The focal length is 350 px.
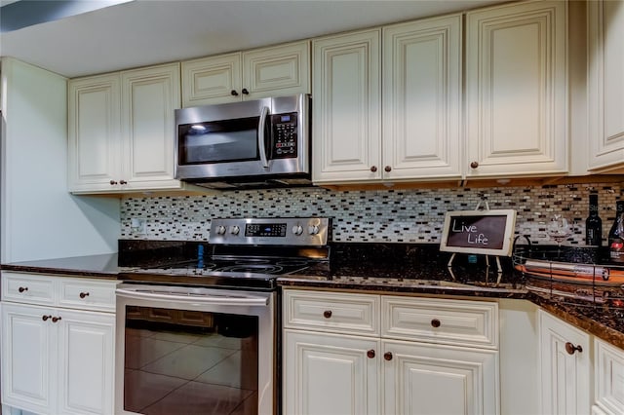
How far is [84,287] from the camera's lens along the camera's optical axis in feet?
5.89

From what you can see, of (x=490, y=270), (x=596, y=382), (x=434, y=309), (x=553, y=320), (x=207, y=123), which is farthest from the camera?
(x=207, y=123)

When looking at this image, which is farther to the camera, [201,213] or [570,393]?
[201,213]

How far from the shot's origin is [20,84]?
204cm

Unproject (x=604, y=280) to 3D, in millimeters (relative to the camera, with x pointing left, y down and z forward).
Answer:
(-1001, 248, 1205)

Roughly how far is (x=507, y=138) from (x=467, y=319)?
2.58ft

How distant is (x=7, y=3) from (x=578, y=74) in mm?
2634

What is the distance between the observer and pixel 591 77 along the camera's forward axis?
136 cm

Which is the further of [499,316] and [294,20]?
[294,20]

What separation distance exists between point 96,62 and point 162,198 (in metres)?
0.91

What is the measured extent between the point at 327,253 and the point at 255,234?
1.48 ft

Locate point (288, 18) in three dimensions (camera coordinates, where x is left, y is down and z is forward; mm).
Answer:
(109, -867, 1612)

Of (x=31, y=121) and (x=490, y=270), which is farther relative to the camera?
(x=31, y=121)

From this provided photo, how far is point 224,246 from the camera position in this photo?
2186 millimetres

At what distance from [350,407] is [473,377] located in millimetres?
479

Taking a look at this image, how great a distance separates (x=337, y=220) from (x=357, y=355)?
2.77 feet

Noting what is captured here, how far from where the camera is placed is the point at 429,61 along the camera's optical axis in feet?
5.29

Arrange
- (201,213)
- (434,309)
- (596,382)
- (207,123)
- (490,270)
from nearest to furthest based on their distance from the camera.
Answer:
1. (596,382)
2. (434,309)
3. (490,270)
4. (207,123)
5. (201,213)

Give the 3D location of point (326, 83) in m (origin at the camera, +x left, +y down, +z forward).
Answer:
(-0.07, -0.62, 1.76)

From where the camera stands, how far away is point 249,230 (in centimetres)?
213

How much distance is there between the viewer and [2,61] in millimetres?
2010

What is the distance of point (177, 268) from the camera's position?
70.4 inches

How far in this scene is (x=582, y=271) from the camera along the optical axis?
1239 mm
